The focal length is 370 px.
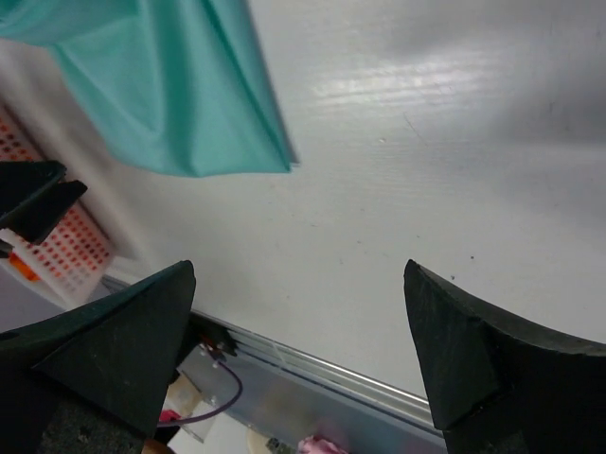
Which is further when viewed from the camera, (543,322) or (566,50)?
(543,322)

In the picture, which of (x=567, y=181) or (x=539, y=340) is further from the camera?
(x=567, y=181)

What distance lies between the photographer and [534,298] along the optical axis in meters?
0.21

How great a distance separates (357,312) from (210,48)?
0.771 ft

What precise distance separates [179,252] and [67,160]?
0.18 meters

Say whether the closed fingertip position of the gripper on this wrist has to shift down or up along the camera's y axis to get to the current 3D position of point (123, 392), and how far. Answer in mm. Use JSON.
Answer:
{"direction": "down", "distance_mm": 24}

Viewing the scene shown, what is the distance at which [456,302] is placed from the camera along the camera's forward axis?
9.9cm

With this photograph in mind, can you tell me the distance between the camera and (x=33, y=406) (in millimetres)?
64

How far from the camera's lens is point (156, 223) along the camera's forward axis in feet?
1.42

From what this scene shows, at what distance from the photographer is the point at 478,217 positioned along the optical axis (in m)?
0.20

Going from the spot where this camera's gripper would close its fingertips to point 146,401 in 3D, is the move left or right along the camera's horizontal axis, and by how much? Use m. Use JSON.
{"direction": "left", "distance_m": 0.042}

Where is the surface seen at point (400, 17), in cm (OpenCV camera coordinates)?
(3.8, -8.8, 15.6)

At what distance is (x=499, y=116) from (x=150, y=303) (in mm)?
156

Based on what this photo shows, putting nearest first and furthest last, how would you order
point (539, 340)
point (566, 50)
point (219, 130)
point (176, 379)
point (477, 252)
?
point (539, 340) → point (566, 50) → point (477, 252) → point (219, 130) → point (176, 379)

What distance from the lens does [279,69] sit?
0.670ft

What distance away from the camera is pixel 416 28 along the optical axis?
155 millimetres

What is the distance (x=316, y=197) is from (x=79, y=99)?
194 millimetres

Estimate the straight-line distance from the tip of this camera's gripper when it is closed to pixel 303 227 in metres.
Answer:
0.14

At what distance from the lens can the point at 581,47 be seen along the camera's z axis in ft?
0.43

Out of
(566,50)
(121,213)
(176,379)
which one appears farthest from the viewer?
(176,379)

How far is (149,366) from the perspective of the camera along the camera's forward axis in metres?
0.11

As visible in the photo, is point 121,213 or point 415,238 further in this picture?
point 121,213

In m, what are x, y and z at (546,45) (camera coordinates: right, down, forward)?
(0.087, -0.066, 0.136)

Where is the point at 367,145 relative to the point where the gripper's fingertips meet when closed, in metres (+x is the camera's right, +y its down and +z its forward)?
(0.037, -0.063, 0.057)

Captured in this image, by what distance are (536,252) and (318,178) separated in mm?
132

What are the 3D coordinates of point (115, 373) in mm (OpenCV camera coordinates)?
(-48, 36, 90)

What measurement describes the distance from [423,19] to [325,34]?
0.157 ft
